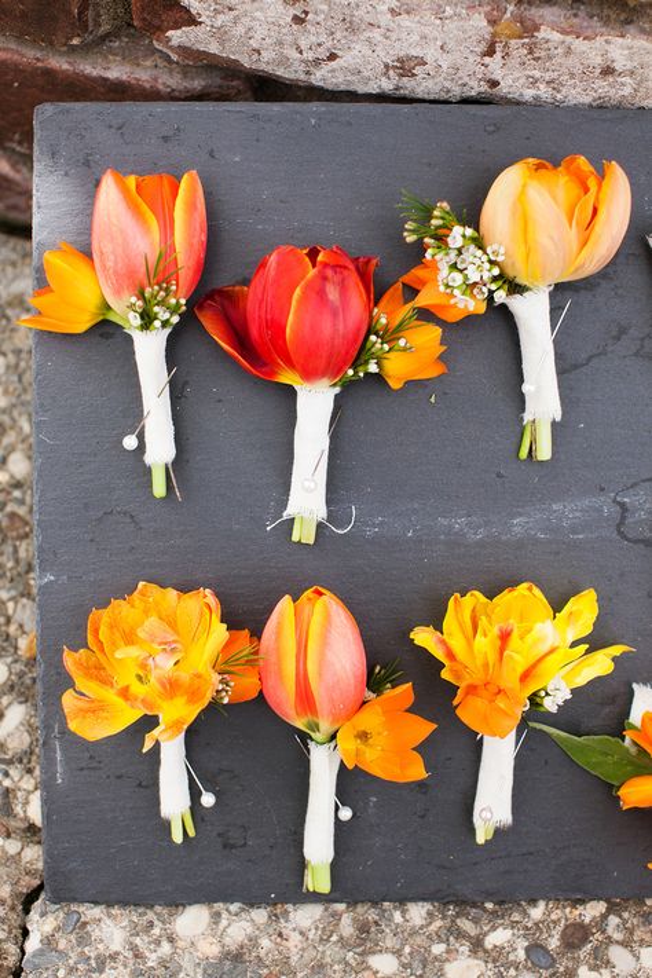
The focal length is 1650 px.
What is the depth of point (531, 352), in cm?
63.8
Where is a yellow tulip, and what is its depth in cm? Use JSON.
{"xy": [556, 219], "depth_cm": 60.0}
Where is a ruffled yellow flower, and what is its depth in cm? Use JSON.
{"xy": [513, 652], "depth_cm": 59.1}
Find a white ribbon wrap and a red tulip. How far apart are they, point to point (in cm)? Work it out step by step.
White ribbon wrap: at (154, 395), depth ~ 63.4 cm
Red tulip: at (295, 315), depth ~ 59.7 cm
Gap across the image ~ 6.1 cm
Depth gap = 63.4 - 59.7 = 3.7 cm
Distance = sqrt(gap across the image**2 + depth gap**2) = sqrt(6.1**2 + 3.7**2) = 7.1 cm
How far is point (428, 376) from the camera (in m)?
0.64
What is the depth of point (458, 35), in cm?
62.8
